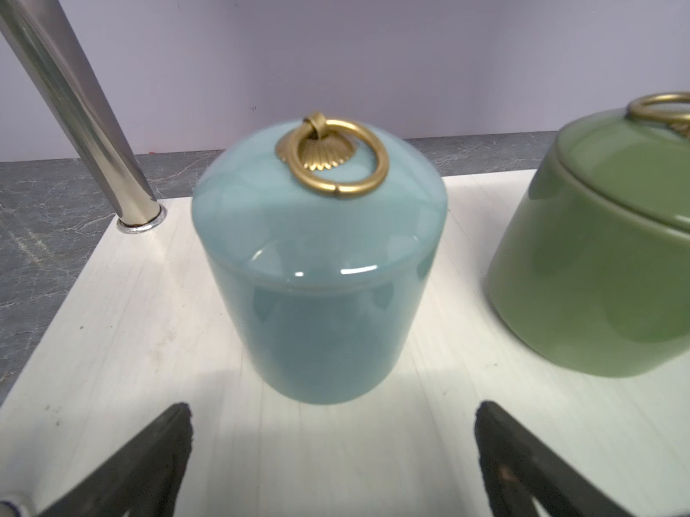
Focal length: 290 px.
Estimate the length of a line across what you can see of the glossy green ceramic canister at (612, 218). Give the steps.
True size ≈ 9.8 cm
Edge pixels: (612, 111), (612, 376)
Size in the image = 376 - 111 = 265 px
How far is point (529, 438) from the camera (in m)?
0.07
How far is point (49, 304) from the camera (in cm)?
23.2
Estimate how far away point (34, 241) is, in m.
0.28
